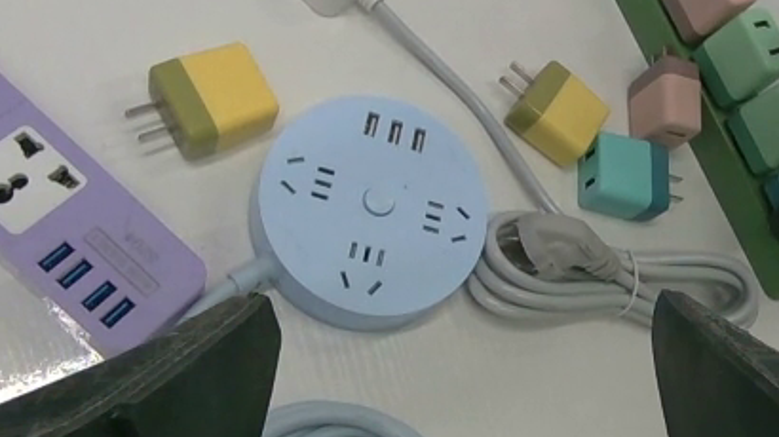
**Question:** Which direction, right or left, do you sweep the teal plug located at (624,171) to get it farther from the gripper, as the camera sees it?
Options: left | right
**Answer:** right

**Question:** Knock the teal plug located at (624,171) into the round blue power strip located at (371,196): which way does the round blue power strip located at (371,196) go on camera, left or right?
Options: left | right
**Answer:** left

